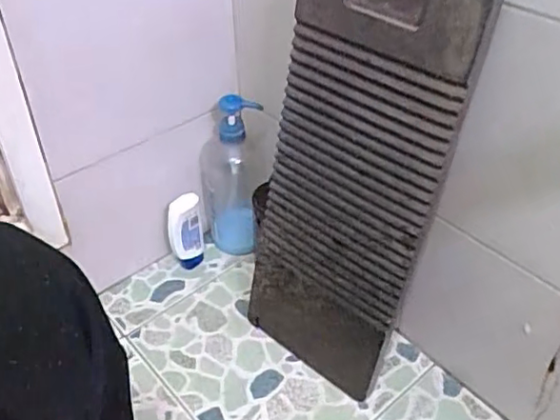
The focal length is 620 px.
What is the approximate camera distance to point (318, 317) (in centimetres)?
76.4

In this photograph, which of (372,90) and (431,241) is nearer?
(372,90)

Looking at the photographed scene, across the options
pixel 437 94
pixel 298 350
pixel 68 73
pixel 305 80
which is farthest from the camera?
pixel 68 73

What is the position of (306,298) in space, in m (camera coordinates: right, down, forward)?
(0.032, 0.108, 0.766)

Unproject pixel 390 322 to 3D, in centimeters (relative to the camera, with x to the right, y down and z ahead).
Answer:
(12.2, 12.4, 70.0)

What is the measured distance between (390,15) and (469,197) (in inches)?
8.43

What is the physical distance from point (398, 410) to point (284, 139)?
14.10 inches

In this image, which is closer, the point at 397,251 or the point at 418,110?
the point at 418,110

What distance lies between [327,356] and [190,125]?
0.342 m

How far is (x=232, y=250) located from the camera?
0.963 metres

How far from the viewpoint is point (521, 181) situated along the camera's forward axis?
0.628 meters

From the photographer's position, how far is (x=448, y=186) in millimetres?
650

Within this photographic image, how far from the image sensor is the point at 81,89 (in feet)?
3.273

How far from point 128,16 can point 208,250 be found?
0.363 metres

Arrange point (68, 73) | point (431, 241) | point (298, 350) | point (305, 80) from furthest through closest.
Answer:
1. point (68, 73)
2. point (298, 350)
3. point (431, 241)
4. point (305, 80)

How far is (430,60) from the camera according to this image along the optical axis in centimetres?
55.0

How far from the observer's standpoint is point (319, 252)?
0.726 metres

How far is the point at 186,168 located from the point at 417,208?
1.175ft

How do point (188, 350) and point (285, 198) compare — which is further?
point (188, 350)

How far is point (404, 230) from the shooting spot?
2.063ft

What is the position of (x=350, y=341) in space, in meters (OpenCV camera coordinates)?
(0.084, 0.155, 0.746)

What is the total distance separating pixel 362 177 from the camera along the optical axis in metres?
0.635

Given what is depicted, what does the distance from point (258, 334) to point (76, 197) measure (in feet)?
1.003
